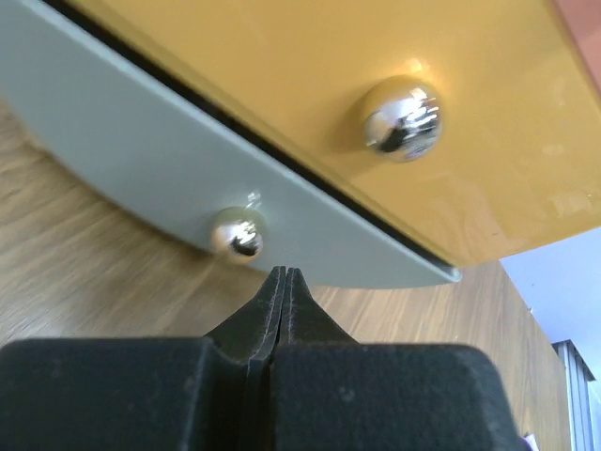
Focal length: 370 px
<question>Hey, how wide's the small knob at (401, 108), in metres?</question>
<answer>0.020</answer>
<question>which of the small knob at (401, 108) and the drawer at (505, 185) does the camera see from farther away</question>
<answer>drawer</answer>
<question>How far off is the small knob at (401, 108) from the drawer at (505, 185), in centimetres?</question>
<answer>5.7</answer>
